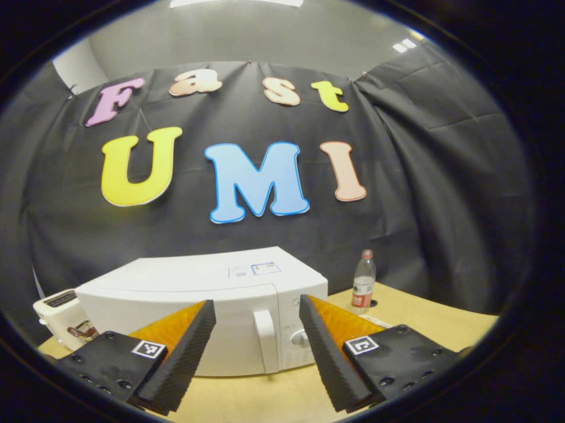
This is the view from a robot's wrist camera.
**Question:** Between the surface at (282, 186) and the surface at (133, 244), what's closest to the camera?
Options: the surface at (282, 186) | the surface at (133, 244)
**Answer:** the surface at (133, 244)

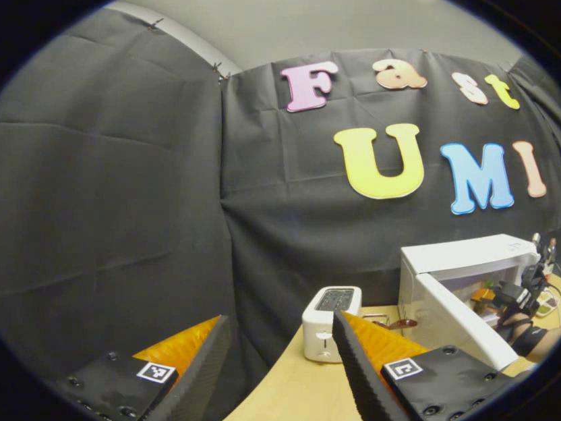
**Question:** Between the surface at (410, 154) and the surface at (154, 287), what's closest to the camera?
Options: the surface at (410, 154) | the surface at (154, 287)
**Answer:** the surface at (154, 287)

